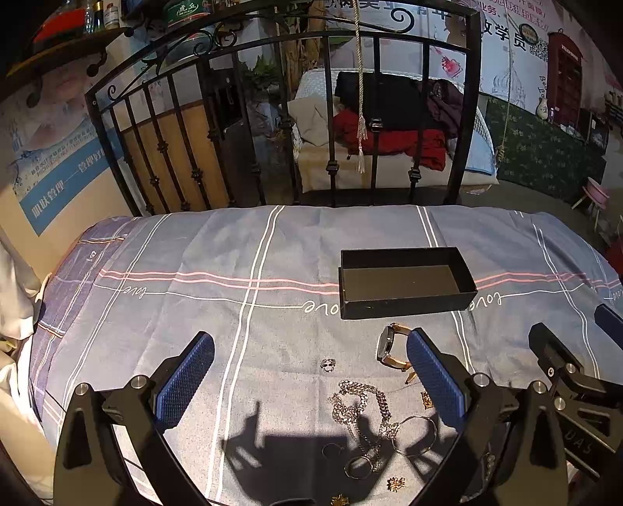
- depth of the spot at (415, 74): 105.5 centimetres.
- the spot at (484, 339) compared to the spot at (143, 169), nearer: The spot at (484, 339).
- camera range to the spot at (141, 267): 41.4 centimetres.
- nearest to cam (the spot at (324, 404)|the spot at (253, 266)): The spot at (324, 404).
- the spot at (186, 305) depth value: 34.1 centimetres.
- Euclidean the spot at (141, 267)–the spot at (324, 404): 43.8 centimetres.
